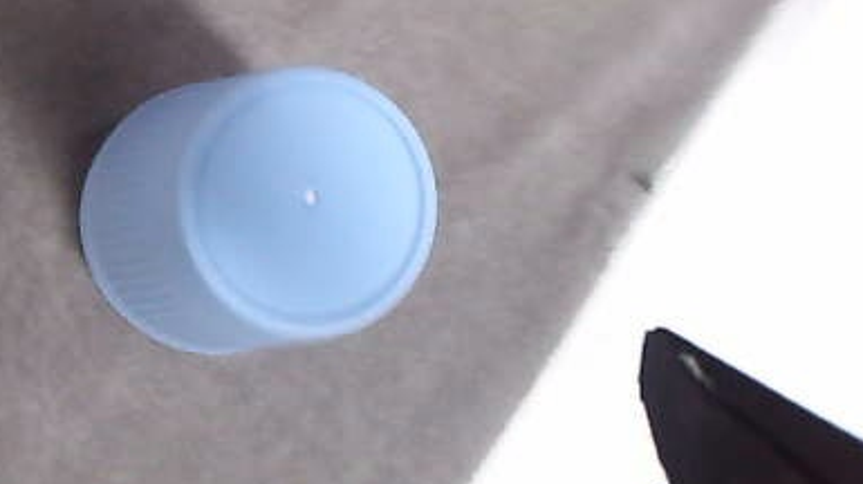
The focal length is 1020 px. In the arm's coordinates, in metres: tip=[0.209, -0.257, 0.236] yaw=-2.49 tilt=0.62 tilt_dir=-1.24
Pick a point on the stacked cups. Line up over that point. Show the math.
Stacked cups: at (258, 211)
Spot straight below the gripper: (149, 362)
Gap right in the image ≈ 0.010 m
Gap up in the image ≈ 0.030 m
Image right, in the arm's axes = (cos(yaw), sin(yaw)) = (cos(-2.49), sin(-2.49)) = (-0.795, -0.606)
Image up, in the arm's axes = (-sin(yaw), cos(yaw)) = (0.606, -0.795)
Move = gap right × image right + gap up × image up = 0.010 × (-0.795, -0.606) + 0.030 × (0.606, -0.795) = (0.010, -0.030) m
Goal = tip + move = (0.209, -0.257) + (0.010, -0.030) = (0.219, -0.287) m
Distance to move = √(0.010² + (-0.030)²) = 0.032 m
Lined up before moving (within 0.02 m)? 0.032 ≥ 0.02, so no
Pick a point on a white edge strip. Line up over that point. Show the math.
White edge strip: at (812, 254)
Spot straight below the gripper: (149, 362)
Gap right in the image ≈ 0.255 m
Gap up in the image ≈ 0.039 m
Image right, in the arm's axes = (cos(yaw), sin(yaw)) = (cos(-2.49), sin(-2.49)) = (-0.795, -0.606)
Image up, in the arm's axes = (-sin(yaw), cos(yaw)) = (0.606, -0.795)
Move = gap right × image right + gap up × image up = 0.255 × (-0.795, -0.606) + 0.039 × (0.606, -0.795) = (-0.179, -0.186) m
Goal = tip + move = (0.209, -0.257) + (-0.179, -0.186) = (0.030, -0.443) m
Distance to move = √((-0.179)² + (-0.186)²) = 0.258 m
Lined up before moving (within 0.02 m)? 0.258 ≥ 0.02, so no
